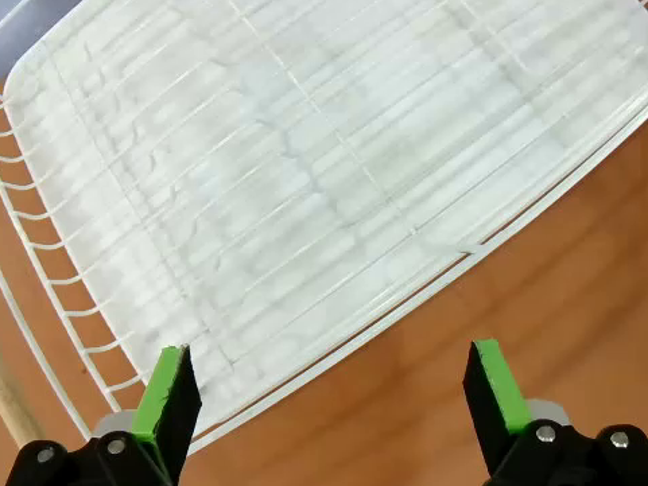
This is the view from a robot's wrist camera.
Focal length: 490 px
**Question:** How far apart are the surface at (174, 415) and the surface at (39, 282) in real space, point to point? (in mm)
**Answer:** 262

**Question:** From where the camera is, is the surface at (39, 282) the more distant one compared to the surface at (174, 415)? Reply YES or NO.
**Answer:** YES.

**Question:** Please tell me the depth of the surface at (131, 63) as seen from the camera. (in mm)
**Answer:** 321

**Question:** how far apart the surface at (101, 6) and the surface at (101, 346)
(in mm)
**Answer:** 260

